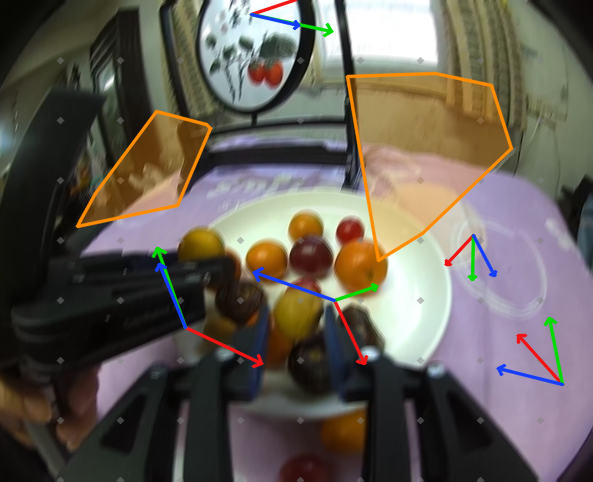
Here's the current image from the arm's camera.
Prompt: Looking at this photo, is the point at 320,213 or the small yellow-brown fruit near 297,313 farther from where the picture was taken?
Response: In this photo, of the point at 320,213 and the small yellow-brown fruit near 297,313, the more distant one is the point at 320,213.

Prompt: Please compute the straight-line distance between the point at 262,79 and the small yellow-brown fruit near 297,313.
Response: Straight-line distance, the point at 262,79 to the small yellow-brown fruit near 297,313: 344 mm.

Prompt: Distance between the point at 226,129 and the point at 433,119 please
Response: Measured point to point, the point at 226,129 and the point at 433,119 are 801 mm apart.

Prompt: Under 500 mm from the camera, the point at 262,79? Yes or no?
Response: Yes.

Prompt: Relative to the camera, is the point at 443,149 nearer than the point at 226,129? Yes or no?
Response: No.

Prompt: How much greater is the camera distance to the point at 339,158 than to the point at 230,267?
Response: With the point at 230,267 set to zero depth, the point at 339,158 sits at 189 mm.

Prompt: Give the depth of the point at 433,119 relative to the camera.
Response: The photo places the point at 433,119 at a depth of 681 mm.

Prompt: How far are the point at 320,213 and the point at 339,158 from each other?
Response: In the real scene, the point at 320,213 and the point at 339,158 are separated by 129 mm, point to point.

